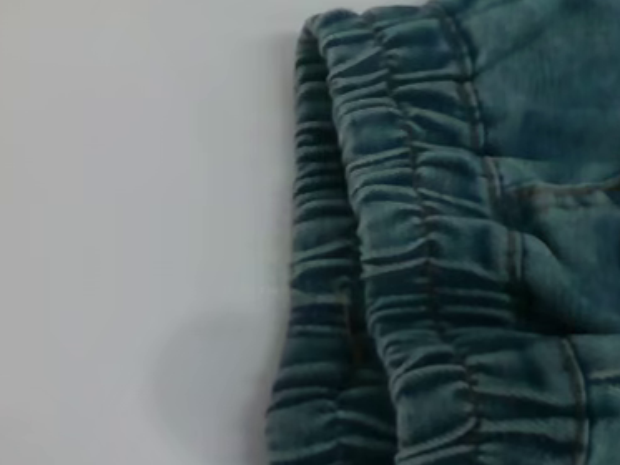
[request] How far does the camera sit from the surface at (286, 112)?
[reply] 0.305 m
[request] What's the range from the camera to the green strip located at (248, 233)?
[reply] can't see any green strip
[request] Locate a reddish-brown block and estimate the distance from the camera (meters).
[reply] not in view
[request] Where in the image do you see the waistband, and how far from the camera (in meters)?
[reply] (429, 351), 0.245 m
